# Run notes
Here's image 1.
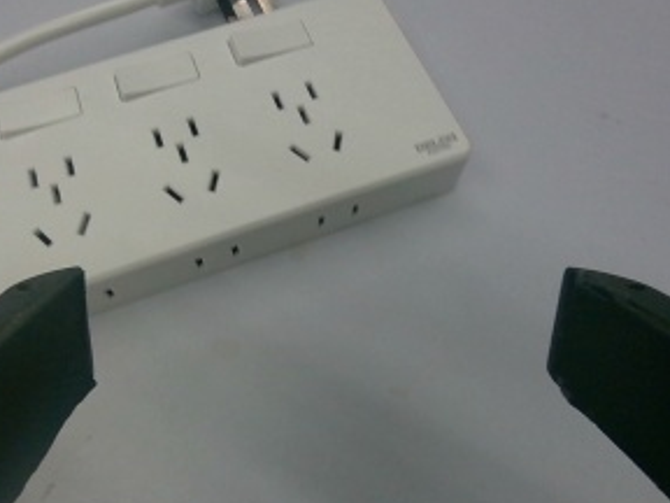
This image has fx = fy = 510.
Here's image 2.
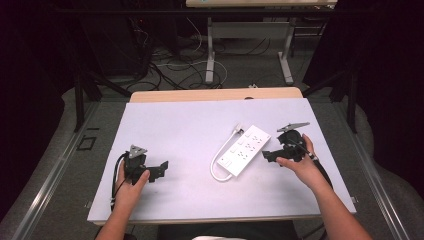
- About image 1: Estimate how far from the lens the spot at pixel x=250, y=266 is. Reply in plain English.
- Looking through the camera, the spot at pixel x=250, y=266 is about 179 mm away.
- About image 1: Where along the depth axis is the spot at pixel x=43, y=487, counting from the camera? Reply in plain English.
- The spot at pixel x=43, y=487 is at a depth of 145 mm.
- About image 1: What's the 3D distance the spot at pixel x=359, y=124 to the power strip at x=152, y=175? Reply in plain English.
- Straight-line distance, the spot at pixel x=359, y=124 to the power strip at x=152, y=175: 72 mm.
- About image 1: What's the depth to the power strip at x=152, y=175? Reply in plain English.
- Measured from the camera, the power strip at x=152, y=175 is 162 mm away.
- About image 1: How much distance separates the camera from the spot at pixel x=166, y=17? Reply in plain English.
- The distance from the camera to the spot at pixel x=166, y=17 comes out to 224 mm.
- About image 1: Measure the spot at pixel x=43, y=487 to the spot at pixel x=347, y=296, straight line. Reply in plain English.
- A string stretched from the spot at pixel x=43, y=487 to the spot at pixel x=347, y=296 would measure 115 mm.
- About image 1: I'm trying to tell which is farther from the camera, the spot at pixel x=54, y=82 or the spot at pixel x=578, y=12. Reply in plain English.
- Measured from the camera, the farther of the spot at pixel x=54, y=82 and the spot at pixel x=578, y=12 is the spot at pixel x=578, y=12.
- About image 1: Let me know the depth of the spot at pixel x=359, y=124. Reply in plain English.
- Along the camera's viewing axis, the spot at pixel x=359, y=124 is 176 mm out.
